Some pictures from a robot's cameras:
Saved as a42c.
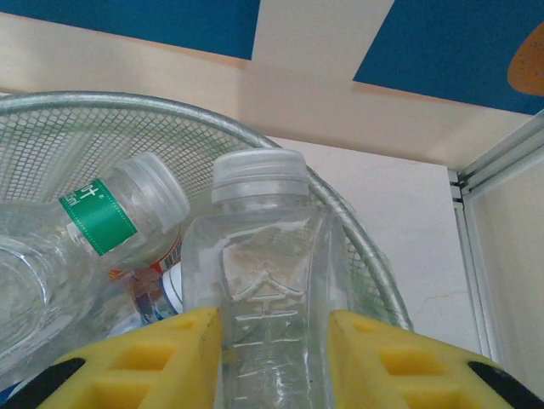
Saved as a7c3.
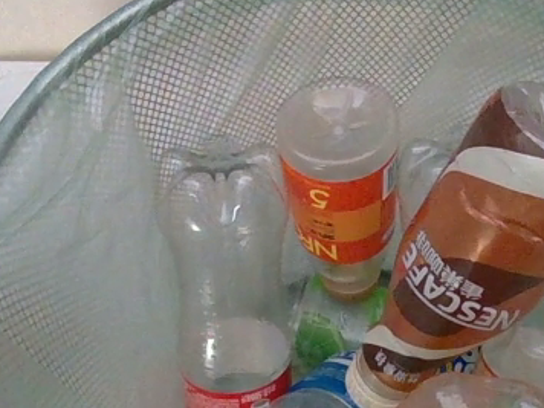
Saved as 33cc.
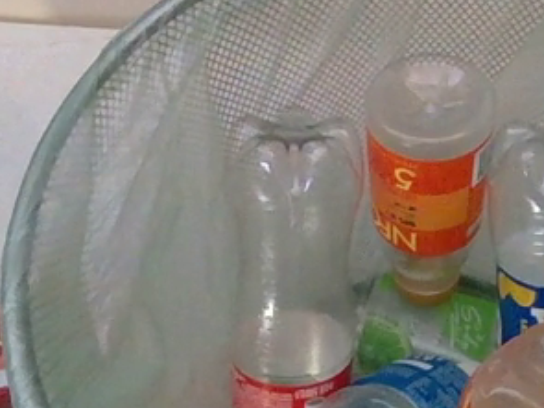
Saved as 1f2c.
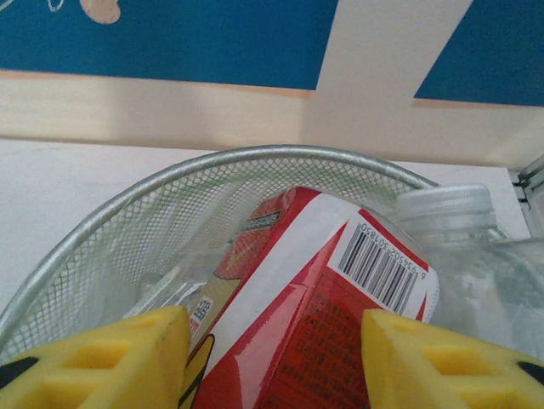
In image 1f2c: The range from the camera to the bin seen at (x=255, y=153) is 18.4 cm.
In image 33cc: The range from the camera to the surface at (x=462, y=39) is 31.2 cm.
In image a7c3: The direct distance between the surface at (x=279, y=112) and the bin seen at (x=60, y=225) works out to 11.5 cm.
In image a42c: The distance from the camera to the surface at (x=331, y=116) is 46.3 cm.
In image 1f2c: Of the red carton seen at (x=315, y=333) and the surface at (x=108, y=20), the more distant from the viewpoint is the surface at (x=108, y=20).
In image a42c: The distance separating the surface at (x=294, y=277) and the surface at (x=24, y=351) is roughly 10.4 cm.
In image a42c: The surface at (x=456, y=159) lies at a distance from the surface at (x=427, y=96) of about 16.8 cm.
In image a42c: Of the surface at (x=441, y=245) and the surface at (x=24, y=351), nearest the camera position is the surface at (x=24, y=351).
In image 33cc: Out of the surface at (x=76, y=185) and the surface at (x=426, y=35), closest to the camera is the surface at (x=76, y=185).
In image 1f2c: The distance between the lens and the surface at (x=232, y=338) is 8.8 cm.
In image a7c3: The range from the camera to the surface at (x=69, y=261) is 23.0 cm.
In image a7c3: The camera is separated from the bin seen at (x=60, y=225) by 22.7 cm.
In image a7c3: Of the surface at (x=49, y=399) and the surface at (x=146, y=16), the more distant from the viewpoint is the surface at (x=146, y=16).
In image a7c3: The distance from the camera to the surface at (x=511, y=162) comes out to 18.7 cm.
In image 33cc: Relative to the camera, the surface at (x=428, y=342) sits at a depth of 41.6 cm.
